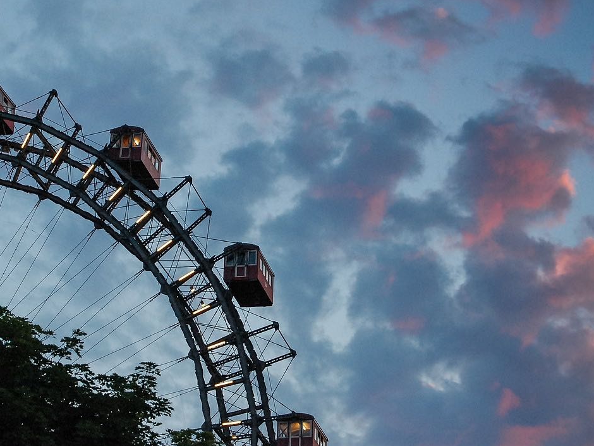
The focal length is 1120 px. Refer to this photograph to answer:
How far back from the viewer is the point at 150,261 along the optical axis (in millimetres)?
68831

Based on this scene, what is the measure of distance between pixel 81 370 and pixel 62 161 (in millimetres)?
17933

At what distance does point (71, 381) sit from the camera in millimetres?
52706

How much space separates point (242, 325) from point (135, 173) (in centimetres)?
1145

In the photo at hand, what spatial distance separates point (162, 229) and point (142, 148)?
5127mm

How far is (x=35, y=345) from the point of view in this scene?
171ft

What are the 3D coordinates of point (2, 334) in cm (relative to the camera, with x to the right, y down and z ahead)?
(-1353, 514, 5117)

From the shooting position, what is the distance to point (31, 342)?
5164cm

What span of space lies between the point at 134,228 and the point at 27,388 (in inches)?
804

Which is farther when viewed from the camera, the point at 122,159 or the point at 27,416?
the point at 122,159

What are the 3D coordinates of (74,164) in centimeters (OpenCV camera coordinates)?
(-1352, -354, 6791)

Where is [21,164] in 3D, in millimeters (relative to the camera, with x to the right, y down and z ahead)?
(-16519, -3527, 66876)

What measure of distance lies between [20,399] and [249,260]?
78.8 ft

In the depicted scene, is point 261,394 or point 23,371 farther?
point 261,394

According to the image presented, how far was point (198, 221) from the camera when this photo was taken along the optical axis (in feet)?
227

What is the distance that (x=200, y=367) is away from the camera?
68.3m

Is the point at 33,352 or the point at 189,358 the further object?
the point at 189,358

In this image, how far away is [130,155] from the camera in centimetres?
6820

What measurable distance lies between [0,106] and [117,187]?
29.6 ft

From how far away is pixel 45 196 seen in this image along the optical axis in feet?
223

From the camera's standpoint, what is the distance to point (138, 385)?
5424 cm
